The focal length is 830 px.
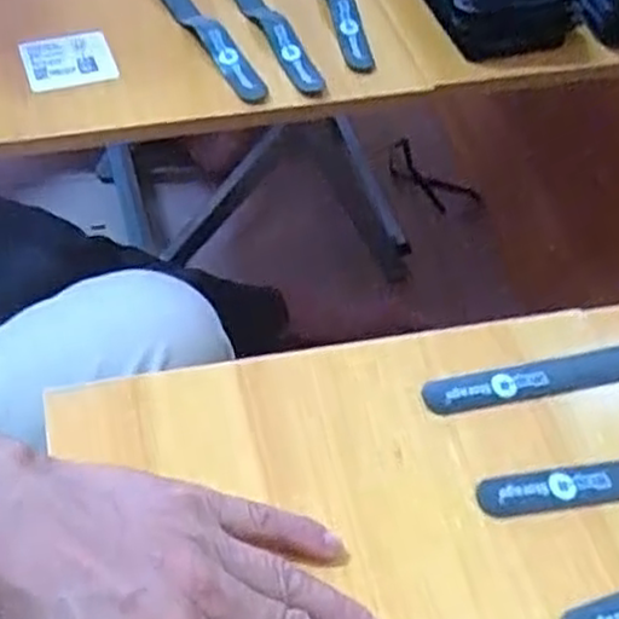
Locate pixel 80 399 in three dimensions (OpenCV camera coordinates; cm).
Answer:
(-11.4, 4.5, 40.4)

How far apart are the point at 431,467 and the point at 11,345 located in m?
0.244

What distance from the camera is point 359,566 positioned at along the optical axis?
0.385 m

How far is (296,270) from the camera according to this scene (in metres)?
1.009

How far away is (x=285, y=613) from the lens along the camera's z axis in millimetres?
342

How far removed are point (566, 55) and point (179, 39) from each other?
28.7cm

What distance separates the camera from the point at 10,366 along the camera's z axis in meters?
0.467

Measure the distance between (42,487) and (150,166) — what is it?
88.3 cm

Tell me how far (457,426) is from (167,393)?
0.147m

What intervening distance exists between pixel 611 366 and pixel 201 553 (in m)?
0.253

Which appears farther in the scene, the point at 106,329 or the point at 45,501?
the point at 106,329

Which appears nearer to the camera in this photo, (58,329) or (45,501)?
(45,501)

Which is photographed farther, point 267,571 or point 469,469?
point 469,469

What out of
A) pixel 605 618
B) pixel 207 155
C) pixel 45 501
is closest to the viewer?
pixel 45 501

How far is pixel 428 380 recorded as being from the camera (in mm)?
445

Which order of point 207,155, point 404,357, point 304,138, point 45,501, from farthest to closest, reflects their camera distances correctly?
point 207,155
point 304,138
point 404,357
point 45,501

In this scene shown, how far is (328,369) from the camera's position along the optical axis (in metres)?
0.435

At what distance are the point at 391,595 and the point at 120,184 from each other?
89.3 centimetres

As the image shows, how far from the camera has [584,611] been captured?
390 mm

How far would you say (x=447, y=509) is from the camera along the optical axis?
0.410 meters

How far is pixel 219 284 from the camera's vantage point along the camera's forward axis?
0.989 metres

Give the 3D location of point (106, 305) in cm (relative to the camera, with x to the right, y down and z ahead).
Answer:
(-12.3, -0.3, 49.2)

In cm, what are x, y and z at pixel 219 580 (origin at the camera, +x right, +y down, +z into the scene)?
(-3.6, 10.7, 33.1)
